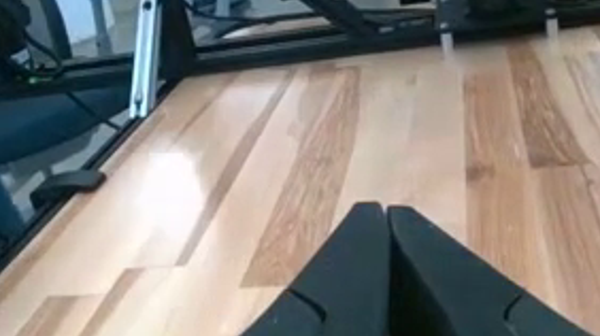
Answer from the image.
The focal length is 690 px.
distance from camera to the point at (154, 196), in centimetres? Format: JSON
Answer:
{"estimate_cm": 55.2}
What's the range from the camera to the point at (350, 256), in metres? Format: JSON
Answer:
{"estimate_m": 0.086}
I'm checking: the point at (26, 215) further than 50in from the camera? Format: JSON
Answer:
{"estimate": false}
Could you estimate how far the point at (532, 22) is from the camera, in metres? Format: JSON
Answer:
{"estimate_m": 0.700}
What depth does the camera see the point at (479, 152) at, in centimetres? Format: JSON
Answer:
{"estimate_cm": 50.7}
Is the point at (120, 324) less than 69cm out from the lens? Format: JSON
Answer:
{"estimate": true}
